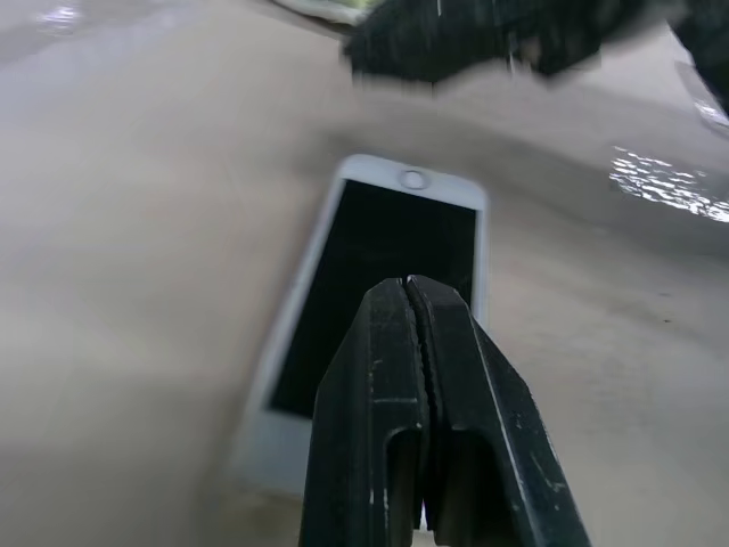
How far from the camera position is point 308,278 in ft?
0.43

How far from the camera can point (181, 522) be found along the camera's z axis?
8.9 centimetres

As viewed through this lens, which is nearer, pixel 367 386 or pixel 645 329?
pixel 367 386

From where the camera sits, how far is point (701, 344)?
0.14 m

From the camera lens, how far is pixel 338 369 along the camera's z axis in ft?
0.22

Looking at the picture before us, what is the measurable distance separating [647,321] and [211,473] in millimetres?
139

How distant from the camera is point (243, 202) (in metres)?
0.15

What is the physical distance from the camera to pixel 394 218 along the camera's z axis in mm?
154

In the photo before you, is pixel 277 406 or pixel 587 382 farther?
pixel 587 382

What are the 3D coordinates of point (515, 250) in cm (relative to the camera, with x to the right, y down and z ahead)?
(5.3, -0.9, 16.1)

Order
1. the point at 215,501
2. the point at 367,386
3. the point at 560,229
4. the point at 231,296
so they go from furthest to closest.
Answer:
the point at 560,229 > the point at 231,296 > the point at 215,501 > the point at 367,386

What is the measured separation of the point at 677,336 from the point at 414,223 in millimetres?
93

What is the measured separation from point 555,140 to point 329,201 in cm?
13.5

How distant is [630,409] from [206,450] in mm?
113

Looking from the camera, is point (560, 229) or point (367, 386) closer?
point (367, 386)

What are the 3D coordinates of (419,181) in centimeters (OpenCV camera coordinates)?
(2.0, -3.5, 16.9)

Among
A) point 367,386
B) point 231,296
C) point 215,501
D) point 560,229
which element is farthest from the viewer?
point 560,229

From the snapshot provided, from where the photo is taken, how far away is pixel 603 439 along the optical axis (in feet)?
0.39

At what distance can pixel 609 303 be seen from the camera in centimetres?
15.1

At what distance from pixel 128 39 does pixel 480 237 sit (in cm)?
20.8

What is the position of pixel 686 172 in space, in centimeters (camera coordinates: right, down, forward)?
(16.3, -5.2, 22.7)

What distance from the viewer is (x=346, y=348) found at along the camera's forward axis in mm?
69
